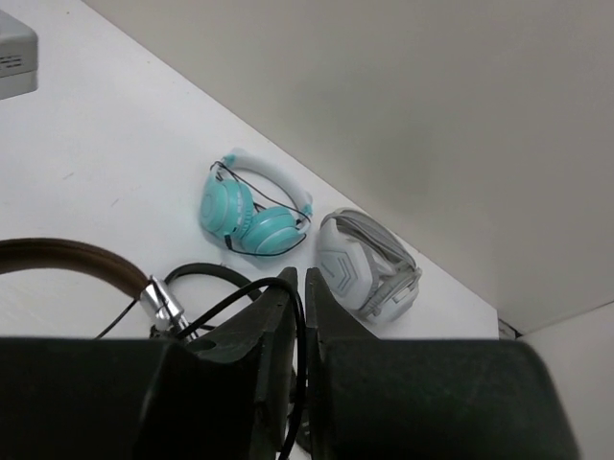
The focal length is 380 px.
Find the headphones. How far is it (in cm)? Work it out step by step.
Position in the image: (369, 272)
Opposite edges: (323, 218), (403, 312)
Apparent size = √((403 - 323)² + (312 - 218)²) = 123 px
Real size ≈ 19.4 cm
Distance = focal length × real size / apparent size = 380 × 19.4 / 123 = 59.9 cm
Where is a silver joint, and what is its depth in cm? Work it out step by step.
Position in the image: (163, 307)
Opposite edges: (147, 285), (179, 331)
Apparent size = √((179 - 147)² + (331 - 285)²) = 56 px
Real size ≈ 3.5 cm
Distance = focal length × real size / apparent size = 380 × 3.5 / 56 = 23.8 cm
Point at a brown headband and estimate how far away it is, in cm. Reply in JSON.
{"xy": [24, 253], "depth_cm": 21.4}
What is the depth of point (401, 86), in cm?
59.6
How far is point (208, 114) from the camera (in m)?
0.689
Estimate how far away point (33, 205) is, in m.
0.440
